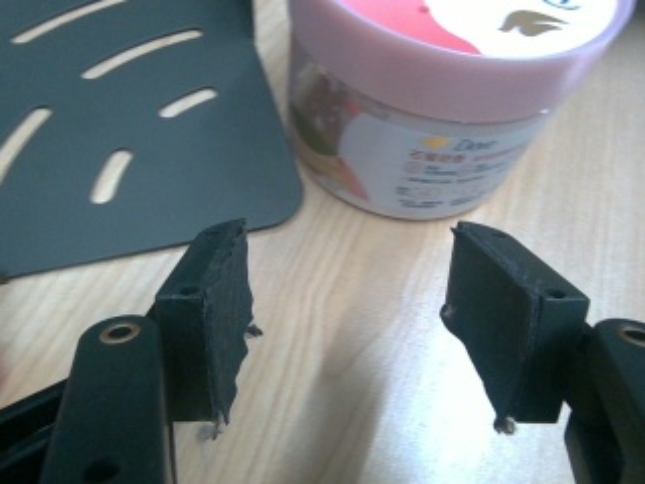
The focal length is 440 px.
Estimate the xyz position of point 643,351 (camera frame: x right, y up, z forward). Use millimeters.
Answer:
(47, -16, 65)

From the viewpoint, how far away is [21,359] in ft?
0.41

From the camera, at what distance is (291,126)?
168 millimetres

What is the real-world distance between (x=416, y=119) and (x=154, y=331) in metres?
0.09

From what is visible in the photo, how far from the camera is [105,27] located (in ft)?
0.65

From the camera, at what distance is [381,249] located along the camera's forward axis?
15.4 cm

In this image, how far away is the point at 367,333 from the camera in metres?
0.14

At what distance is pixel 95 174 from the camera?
157 mm

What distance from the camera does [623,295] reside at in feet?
0.51

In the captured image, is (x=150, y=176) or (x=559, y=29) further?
(x=150, y=176)

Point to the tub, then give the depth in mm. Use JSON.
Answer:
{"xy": [428, 111], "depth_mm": 116}

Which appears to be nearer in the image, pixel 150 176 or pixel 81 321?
pixel 81 321

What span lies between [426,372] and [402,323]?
0.02 meters

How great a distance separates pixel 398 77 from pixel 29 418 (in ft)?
0.34

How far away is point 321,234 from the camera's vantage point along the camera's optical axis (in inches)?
6.09

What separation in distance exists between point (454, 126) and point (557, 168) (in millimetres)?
88

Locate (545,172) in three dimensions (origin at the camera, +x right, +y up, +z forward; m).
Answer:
(0.091, 0.029, 0.181)

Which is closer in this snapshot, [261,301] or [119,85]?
[261,301]
